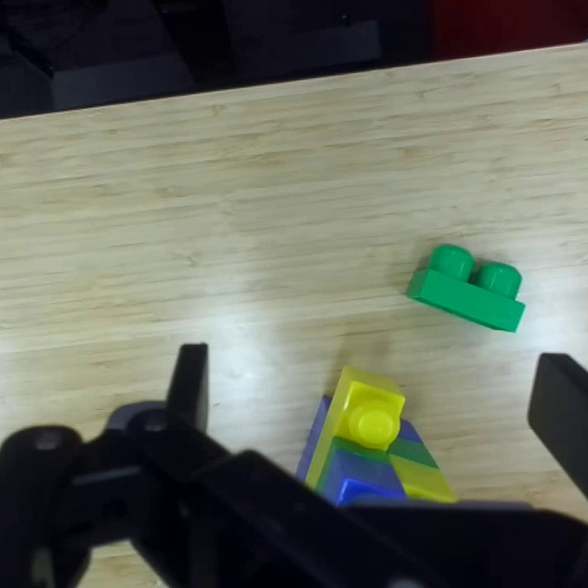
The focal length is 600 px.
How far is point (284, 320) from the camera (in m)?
0.411
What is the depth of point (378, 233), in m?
0.402
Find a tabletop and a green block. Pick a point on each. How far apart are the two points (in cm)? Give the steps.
Tabletop: pixel (72, 246), depth ≈ 40.8 cm
Green block: pixel (466, 297), depth ≈ 37.5 cm
Offset in the image plane ≈ 26.0 cm
Depth offset = 40.8 − 37.5 = 3.3 cm
Straight-line distance = √(offset in the image plane² + depth offset²) = √(26.0² + 3.3²) = 26.2 cm
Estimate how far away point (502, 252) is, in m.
0.402
